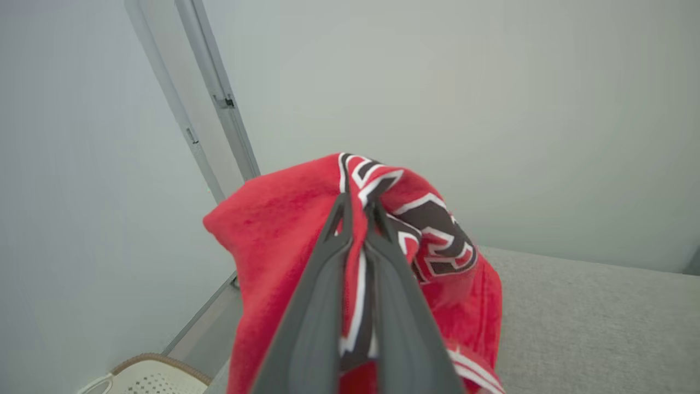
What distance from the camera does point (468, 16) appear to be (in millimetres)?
303

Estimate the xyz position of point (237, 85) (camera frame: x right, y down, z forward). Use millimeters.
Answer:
(-168, -158, 396)

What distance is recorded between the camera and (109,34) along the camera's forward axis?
37.3 centimetres

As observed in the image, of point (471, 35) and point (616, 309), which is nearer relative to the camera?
point (616, 309)

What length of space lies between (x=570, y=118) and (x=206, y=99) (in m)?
0.533

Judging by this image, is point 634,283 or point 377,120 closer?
point 634,283

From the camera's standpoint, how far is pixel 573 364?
0.494 ft

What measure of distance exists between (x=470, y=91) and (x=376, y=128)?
13.6 cm

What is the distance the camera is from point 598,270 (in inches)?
7.77

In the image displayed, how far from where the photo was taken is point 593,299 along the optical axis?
0.588 feet

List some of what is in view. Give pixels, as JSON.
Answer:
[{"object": "garment", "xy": [273, 230]}, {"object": "wicker basket", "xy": [147, 377]}]

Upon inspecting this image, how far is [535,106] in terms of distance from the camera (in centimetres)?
34.9

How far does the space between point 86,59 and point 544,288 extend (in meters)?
0.624

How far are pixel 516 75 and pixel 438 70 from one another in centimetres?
9.8

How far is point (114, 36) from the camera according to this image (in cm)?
37.5

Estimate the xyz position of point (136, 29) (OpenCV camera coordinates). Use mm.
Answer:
(-307, -233, 366)

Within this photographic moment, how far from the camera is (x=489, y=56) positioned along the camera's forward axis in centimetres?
32.4

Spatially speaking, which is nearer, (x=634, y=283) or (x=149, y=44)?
(x=634, y=283)
